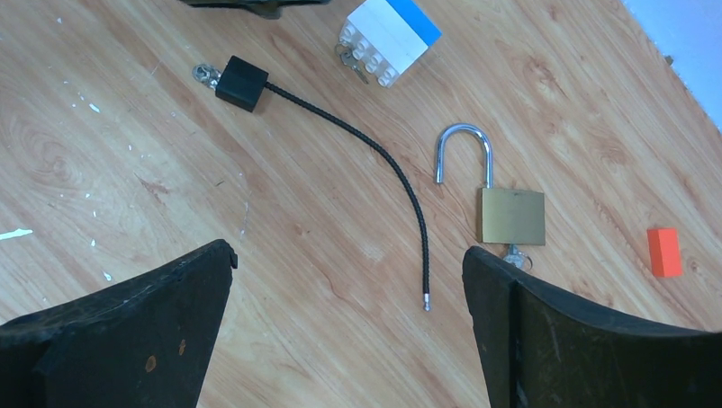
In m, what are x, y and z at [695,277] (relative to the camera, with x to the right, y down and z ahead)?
(0.371, 0.081, 0.423)

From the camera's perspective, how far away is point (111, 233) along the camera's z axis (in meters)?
0.28

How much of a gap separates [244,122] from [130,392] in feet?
0.84

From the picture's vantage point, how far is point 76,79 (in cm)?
28.5

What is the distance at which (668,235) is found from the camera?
40.3 cm

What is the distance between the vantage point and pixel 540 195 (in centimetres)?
36.3

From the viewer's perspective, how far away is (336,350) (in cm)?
31.5

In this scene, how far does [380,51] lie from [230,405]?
0.991 feet

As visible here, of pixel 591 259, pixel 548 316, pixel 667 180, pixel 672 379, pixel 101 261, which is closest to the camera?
pixel 672 379

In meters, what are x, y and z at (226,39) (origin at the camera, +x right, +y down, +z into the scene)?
(-0.111, -0.136, 0.317)

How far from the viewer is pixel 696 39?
0.43 m

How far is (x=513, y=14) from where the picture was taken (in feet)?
1.30

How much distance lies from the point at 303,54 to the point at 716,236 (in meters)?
0.50

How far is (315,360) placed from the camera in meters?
0.31

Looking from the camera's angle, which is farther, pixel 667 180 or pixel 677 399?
pixel 667 180

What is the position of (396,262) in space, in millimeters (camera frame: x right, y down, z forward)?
(31, 51, 336)

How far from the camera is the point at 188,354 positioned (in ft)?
0.37

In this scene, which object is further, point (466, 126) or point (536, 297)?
point (466, 126)

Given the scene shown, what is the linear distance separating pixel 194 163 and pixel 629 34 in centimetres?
48.4

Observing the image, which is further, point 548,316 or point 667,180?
point 667,180

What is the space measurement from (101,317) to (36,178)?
0.879 ft

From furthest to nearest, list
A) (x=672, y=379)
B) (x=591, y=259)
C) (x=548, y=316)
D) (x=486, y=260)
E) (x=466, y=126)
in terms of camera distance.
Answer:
(x=591, y=259), (x=466, y=126), (x=486, y=260), (x=548, y=316), (x=672, y=379)

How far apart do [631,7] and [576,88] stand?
0.450 feet
